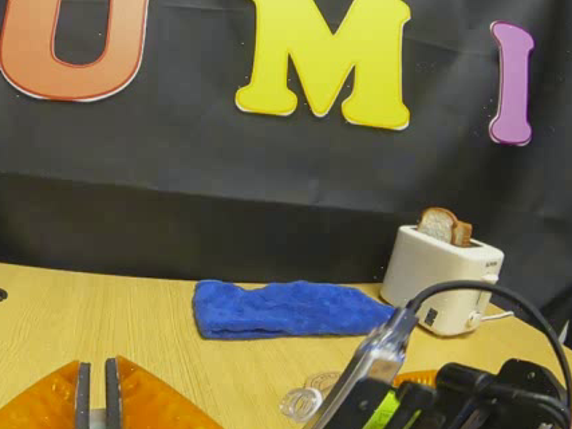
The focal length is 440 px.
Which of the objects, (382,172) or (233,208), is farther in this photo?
(382,172)

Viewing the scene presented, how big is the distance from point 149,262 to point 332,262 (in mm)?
340

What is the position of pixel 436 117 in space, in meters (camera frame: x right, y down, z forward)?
(0.321, -0.203, 0.819)

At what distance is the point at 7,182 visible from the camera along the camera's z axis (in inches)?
23.73

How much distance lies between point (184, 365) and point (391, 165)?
0.548 m

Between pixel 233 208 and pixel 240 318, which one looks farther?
pixel 233 208

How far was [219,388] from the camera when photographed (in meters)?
0.435

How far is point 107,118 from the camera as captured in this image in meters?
0.647

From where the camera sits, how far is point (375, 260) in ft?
2.753

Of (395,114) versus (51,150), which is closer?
(51,150)

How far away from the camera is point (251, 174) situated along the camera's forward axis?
28.55 inches

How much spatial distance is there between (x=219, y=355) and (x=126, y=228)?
309 mm

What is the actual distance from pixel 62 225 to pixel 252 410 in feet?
1.553

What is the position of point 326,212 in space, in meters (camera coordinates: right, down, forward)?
(0.074, -0.003, 0.774)

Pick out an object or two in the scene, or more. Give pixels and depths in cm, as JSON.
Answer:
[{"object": "white toaster", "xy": [440, 274], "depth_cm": 67.4}, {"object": "blue cloth", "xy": [288, 309], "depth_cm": 63.0}]

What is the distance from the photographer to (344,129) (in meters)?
0.768

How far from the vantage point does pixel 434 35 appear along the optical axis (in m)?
0.803

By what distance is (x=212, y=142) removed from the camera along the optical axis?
2.303 feet
